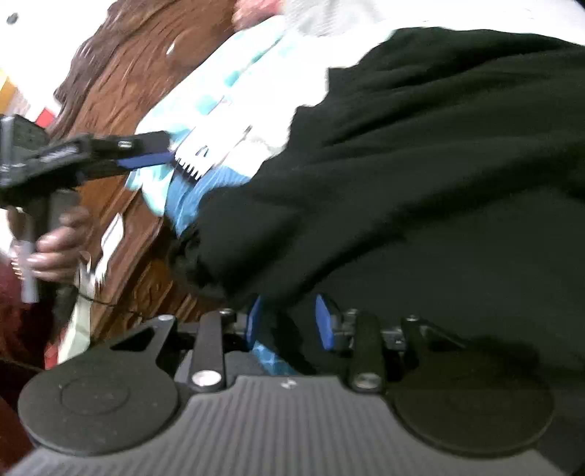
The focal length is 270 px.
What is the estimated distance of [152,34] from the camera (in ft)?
2.324

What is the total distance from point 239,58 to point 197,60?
0.279 m

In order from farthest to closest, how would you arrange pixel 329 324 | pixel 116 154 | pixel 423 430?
pixel 116 154 → pixel 329 324 → pixel 423 430

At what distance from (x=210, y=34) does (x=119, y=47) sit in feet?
1.138

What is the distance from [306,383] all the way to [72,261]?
23.4cm

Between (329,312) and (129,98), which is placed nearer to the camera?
(329,312)

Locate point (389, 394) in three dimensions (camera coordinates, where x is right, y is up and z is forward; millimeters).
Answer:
(23, -34, 52)

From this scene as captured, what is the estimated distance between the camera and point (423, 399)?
48 millimetres

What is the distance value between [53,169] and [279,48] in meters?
0.665

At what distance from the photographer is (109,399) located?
4.3 cm

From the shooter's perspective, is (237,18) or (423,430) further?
(237,18)

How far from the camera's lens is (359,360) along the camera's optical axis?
0.067 meters

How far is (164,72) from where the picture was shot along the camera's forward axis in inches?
30.99

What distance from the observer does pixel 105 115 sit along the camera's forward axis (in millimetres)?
746

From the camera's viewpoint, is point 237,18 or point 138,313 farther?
point 237,18

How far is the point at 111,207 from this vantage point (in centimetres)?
86.7

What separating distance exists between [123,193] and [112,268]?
0.325 metres

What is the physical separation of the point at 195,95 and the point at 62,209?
0.611m

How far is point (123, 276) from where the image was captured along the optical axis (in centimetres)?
57.8

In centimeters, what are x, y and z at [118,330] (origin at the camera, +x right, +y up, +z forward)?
(-42.8, -22.5, 58.4)

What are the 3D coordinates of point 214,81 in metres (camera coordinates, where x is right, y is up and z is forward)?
(-0.198, 0.430, 0.648)

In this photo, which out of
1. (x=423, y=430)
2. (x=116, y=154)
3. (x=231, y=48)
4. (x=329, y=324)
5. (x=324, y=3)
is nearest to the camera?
(x=423, y=430)

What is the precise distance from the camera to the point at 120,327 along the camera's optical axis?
58.7cm
